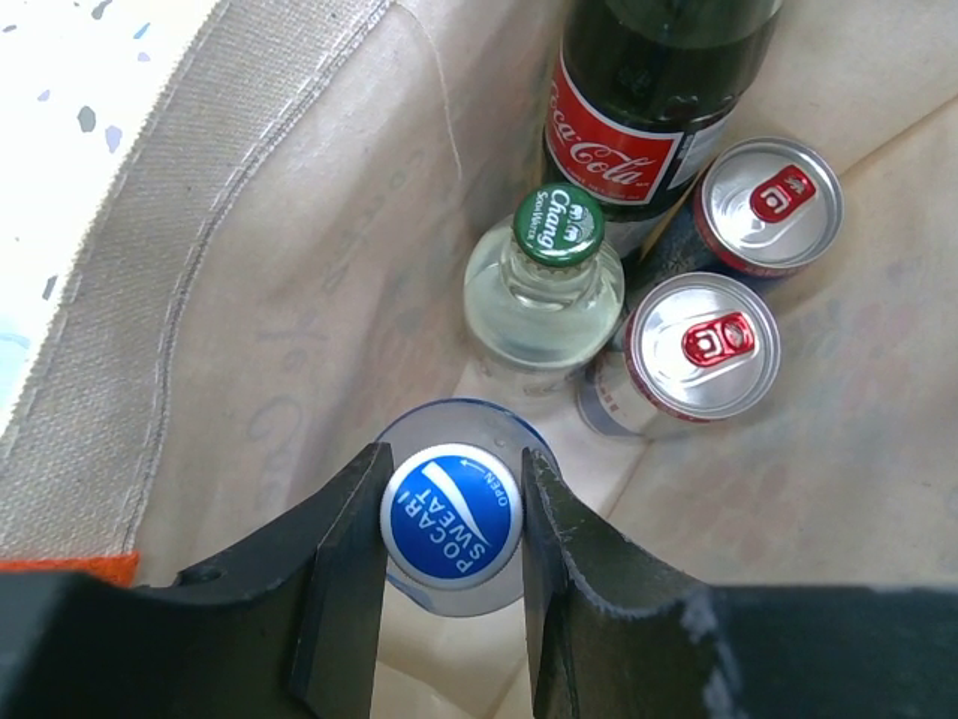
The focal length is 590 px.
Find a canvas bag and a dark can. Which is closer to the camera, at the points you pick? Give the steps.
Canvas bag: at (261, 307), depth ≈ 13.3 cm
Dark can: at (764, 213), depth ≈ 20.8 cm
Comparison: 13.3 < 20.8
Closer: canvas bag
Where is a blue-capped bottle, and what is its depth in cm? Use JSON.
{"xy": [451, 513], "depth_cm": 11.5}
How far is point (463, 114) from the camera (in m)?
0.167
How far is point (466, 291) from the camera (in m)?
0.223
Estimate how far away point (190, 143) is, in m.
0.097
